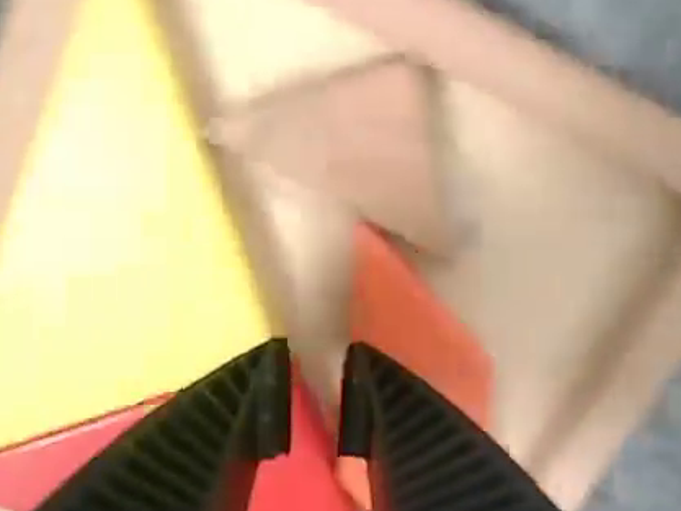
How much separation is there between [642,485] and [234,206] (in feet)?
0.32

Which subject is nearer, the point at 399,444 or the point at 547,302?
the point at 399,444

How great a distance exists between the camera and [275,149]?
11.3 cm

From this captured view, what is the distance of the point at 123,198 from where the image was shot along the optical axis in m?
0.11

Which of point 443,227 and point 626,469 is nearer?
point 443,227

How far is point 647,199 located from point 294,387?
0.07 meters

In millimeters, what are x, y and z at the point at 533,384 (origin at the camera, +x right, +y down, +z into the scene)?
(35, 23, 133)

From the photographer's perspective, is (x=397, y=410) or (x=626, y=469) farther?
(x=626, y=469)

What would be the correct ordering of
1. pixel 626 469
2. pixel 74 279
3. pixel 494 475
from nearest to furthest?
pixel 494 475, pixel 74 279, pixel 626 469

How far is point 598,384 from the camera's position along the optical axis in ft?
0.42

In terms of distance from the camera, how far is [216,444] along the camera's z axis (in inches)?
3.93

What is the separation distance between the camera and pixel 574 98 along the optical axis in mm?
111

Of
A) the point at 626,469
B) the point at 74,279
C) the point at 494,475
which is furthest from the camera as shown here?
the point at 626,469

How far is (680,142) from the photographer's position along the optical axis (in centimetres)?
11.3

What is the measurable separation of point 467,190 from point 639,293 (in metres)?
0.04

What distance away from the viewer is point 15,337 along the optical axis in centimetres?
12.1

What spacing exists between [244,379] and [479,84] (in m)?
0.06

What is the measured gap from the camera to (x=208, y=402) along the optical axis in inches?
4.23

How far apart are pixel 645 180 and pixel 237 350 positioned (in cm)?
7.3

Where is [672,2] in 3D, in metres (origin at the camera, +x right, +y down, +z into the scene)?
(0.051, -0.039, 0.114)

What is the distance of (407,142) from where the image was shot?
0.11 meters

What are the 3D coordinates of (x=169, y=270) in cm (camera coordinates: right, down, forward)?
(-2.7, 0.2, 11.7)
